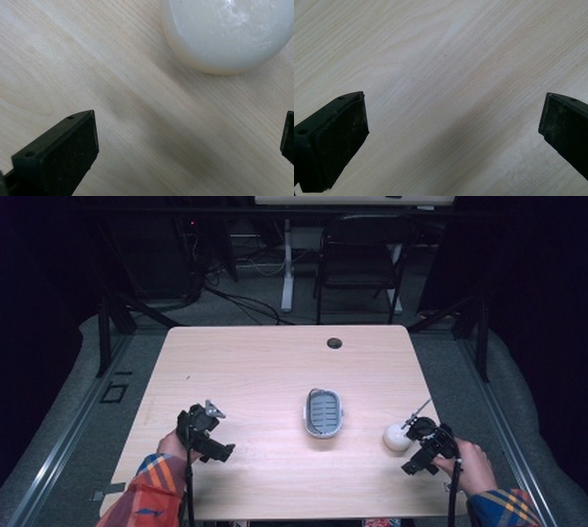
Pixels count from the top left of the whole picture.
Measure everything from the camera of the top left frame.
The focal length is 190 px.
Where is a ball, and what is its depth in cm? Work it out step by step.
Position in the image: (234, 30)
Opposite edges: (166, 37), (290, 37)
Span in the image = 290 - 166 = 124 px
True span ~ 5.7 cm
Distance = focal length * true span / span in the image = 190 * 5.7 / 124 = 8.7 cm
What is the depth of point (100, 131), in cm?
12.8
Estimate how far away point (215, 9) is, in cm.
7.9
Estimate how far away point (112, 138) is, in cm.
12.9
